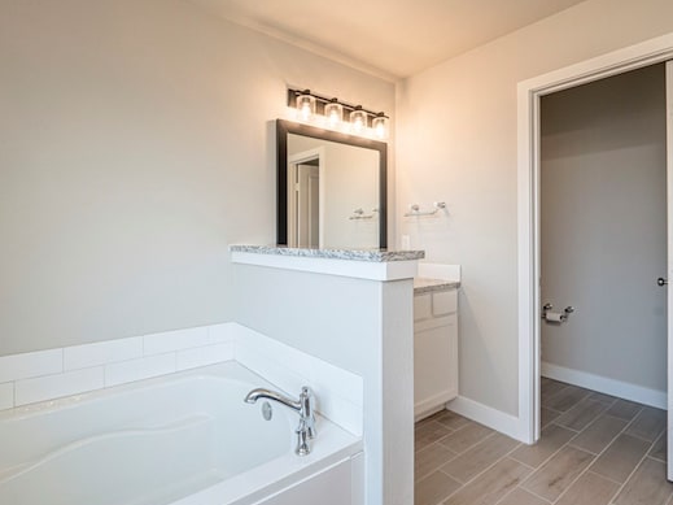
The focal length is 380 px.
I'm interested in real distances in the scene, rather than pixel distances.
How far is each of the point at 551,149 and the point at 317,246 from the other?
233cm

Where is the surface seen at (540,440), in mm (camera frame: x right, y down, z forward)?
(1217, 1133, 2401)

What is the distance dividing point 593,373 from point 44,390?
3.72m

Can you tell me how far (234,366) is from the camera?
2.05 m

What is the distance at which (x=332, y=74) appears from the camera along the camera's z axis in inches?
103

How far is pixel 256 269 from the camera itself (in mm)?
1961

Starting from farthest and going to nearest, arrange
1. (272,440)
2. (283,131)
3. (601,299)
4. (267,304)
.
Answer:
(601,299) > (283,131) > (267,304) > (272,440)

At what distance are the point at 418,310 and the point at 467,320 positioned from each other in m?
0.49

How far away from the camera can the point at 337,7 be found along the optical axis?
2.06 meters

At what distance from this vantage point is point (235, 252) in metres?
2.12

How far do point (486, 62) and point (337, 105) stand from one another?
3.23 ft

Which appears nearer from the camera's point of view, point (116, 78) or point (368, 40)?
point (116, 78)

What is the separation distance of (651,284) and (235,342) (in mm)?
2963

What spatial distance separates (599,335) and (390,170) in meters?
2.11

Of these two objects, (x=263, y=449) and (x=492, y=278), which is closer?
(x=263, y=449)

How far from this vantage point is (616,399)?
120 inches

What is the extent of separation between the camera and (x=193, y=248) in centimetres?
200

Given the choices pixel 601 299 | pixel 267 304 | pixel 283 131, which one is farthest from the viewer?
pixel 601 299

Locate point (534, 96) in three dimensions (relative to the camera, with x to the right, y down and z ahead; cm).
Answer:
(116, -92, 233)

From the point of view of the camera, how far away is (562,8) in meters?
2.16

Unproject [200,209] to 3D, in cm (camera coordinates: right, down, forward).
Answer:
(-74, -23, 202)

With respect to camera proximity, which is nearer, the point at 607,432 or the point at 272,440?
the point at 272,440

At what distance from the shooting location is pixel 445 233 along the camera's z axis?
110 inches
